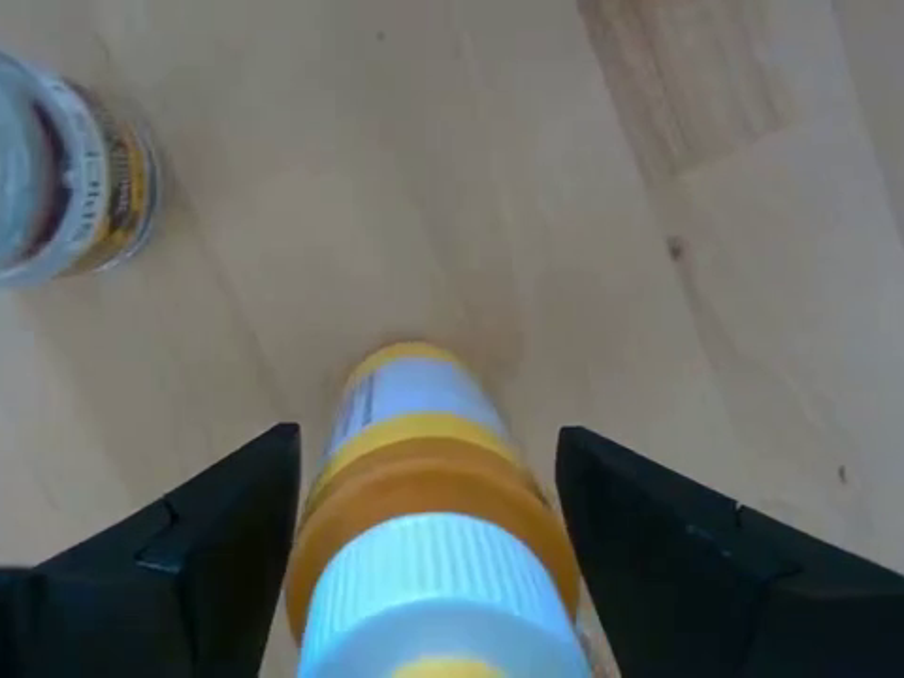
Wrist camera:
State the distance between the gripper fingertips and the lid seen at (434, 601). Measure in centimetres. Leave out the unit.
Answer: 5.7
